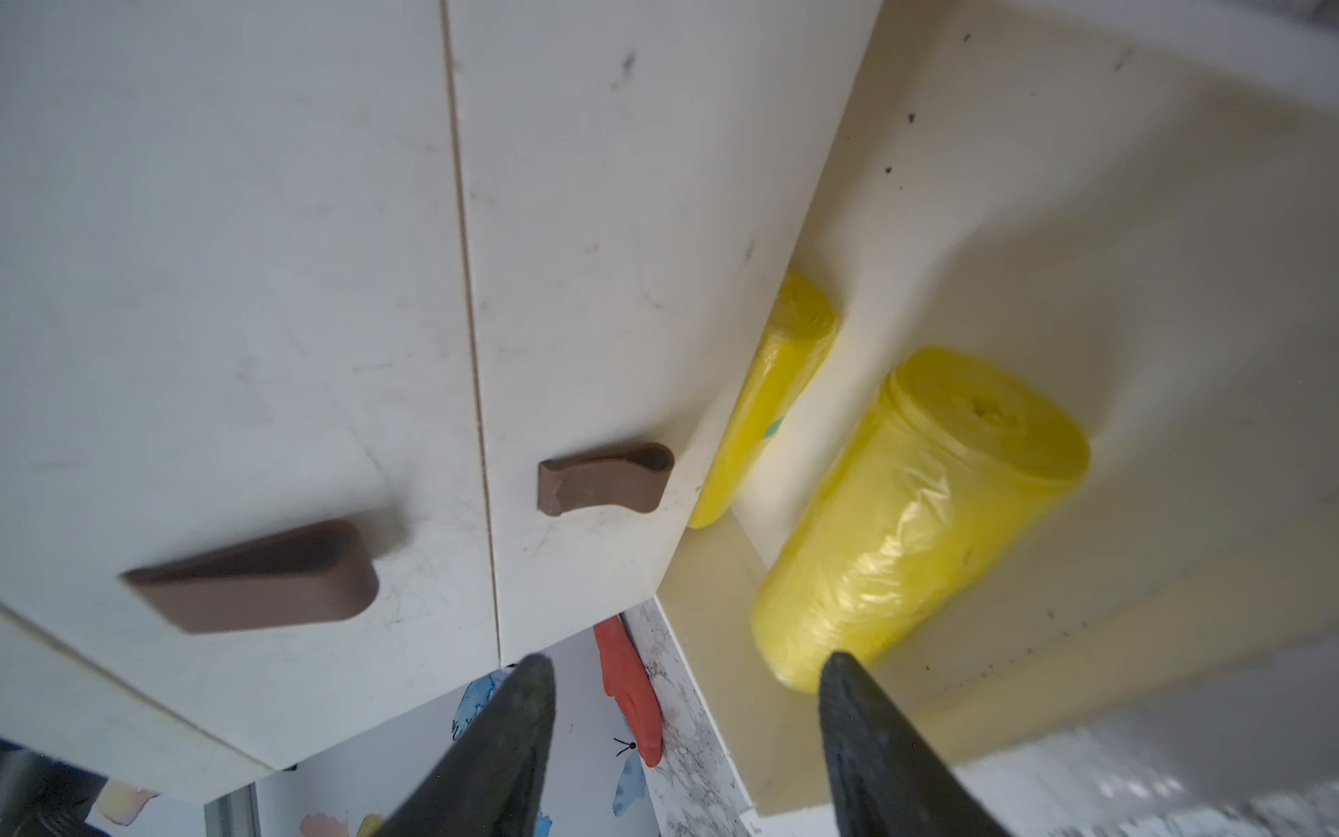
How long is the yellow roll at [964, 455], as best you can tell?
13.1 centimeters
